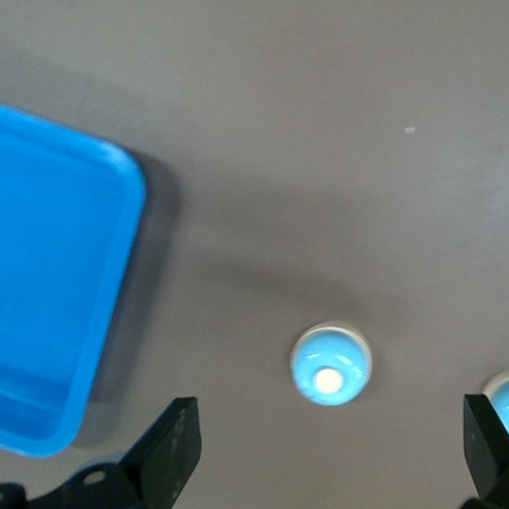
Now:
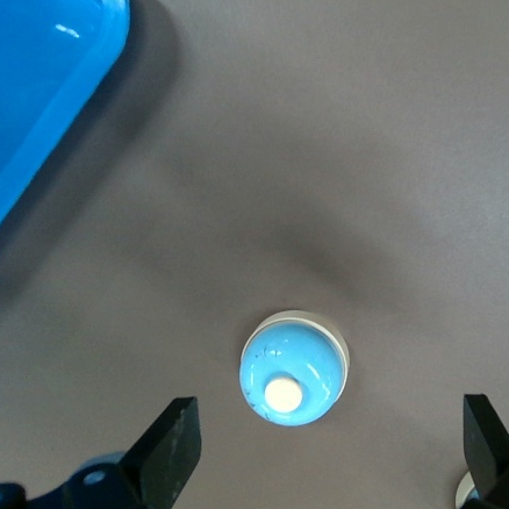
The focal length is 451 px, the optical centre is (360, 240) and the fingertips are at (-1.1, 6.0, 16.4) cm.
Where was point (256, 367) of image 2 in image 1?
[303, 369]
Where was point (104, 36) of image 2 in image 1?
[131, 195]
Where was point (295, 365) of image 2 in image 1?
[330, 359]
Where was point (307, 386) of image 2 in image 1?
[343, 371]
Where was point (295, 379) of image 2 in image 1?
[333, 368]
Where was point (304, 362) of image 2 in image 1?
[336, 355]
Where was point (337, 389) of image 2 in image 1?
[366, 367]
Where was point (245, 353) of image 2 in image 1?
[293, 362]
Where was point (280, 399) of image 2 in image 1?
[326, 384]
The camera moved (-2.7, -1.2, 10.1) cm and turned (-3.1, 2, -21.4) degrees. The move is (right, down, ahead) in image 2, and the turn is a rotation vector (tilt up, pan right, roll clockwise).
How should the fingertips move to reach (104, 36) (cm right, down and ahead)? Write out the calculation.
Same point in image 1: (131, 195)
Lens distortion: small
Corrected for the turn = (131, 195) rotated by (3.1, -2, 21.4) degrees = (146, 84)
Parallax in y = 84 - 36 = 48 px
Pixels from centre = 84 - 240 = -156 px
Depth = (focal length × move down - pixels from centre × move ahead) / parallax = (451 × (-1.2) - (-156) × 10.1) / 48 = (-541.2 - (-1575.6)) / 48 = 1034.4 / 48 = 21.6 cm
Right of the camera ≈ -12.4 cm
Down from the camera ≈ -9.9 cm
From the fingertips = (right, down, depth) - fingertips = (-12.4, -9.9, 21.6) - (-1.1, 6.0, 16.4) = (-11.3, -15.9, 5.2) cm
Would closing now pinch that exact spot? no
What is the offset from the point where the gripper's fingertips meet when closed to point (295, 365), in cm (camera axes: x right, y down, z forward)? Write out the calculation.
Same point in image 1: (330, 359)
Lens distortion: small
Corrected for the turn = (330, 359) rotated by (3.1, -2, 21.4) degrees = (278, 312)
Parallax in y = 312 - 365 = -53 px
Pixels from centre = 312 - 240 = 72 px
Depth = (focal length × move down - pixels from centre × move ahead) / parallax = (451 × (-1.2) - 72 × 10.1) / (-53) = (-541.2 - 727.2) / (-53) = -1268.4 / (-53) = 23.9 cm
Right of the camera = (x - centre x) × depth / focal length = (295 - 360) × 23.9 / 451 = -3.4 cm
Down from the camera = (y - centre y) × depth / focal length = (365 - 240) × 23.9 / 451 = 6.6 cm
From the fingertips = (right, down, depth) - fingertips = (-3.4, 6.6, 23.9) - (-1.1, 6.0, 16.4) = (-2.3, 0.6, 7.5) cm
Would closing now pinch that exact spot? no
